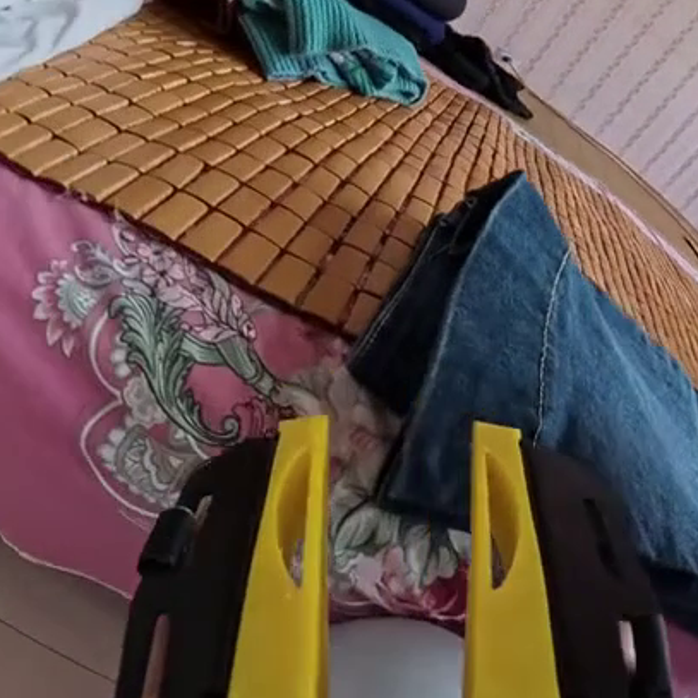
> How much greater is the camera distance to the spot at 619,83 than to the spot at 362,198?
132.3 centimeters
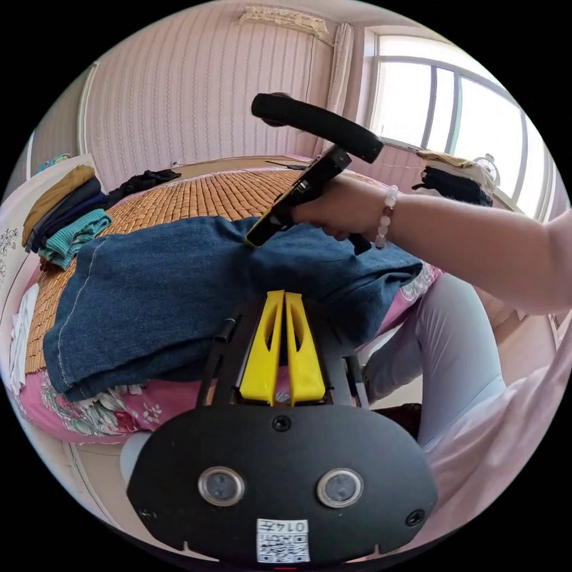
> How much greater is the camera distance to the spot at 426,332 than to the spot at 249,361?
25.3 centimeters
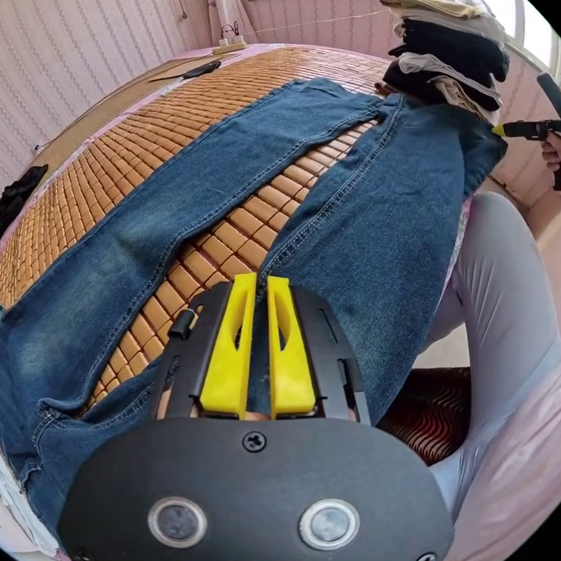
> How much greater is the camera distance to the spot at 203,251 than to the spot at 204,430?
19.9 centimeters
